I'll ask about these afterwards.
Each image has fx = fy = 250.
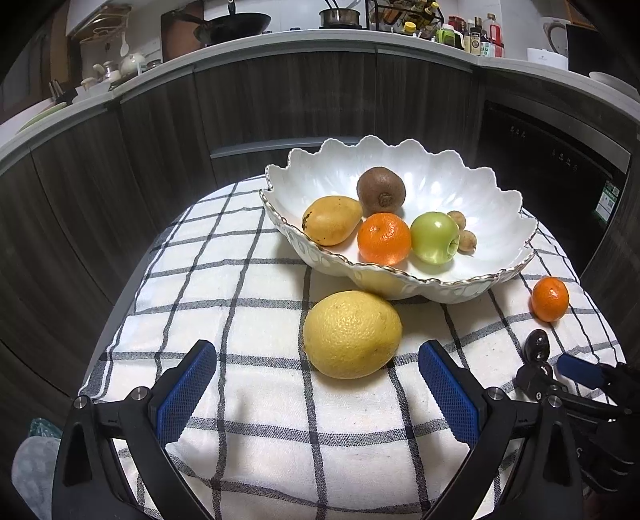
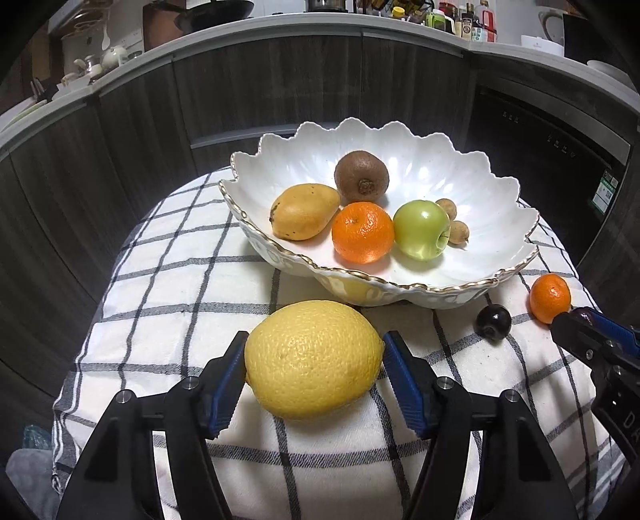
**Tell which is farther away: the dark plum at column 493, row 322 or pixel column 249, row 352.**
the dark plum at column 493, row 322

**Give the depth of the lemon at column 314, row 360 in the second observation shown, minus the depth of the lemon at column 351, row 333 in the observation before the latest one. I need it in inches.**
-1.7 in

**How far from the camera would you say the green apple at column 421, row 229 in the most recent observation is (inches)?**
6.5 in

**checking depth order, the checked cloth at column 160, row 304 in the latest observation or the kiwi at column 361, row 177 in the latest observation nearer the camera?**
the checked cloth

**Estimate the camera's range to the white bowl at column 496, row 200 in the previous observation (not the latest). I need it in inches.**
9.1 in

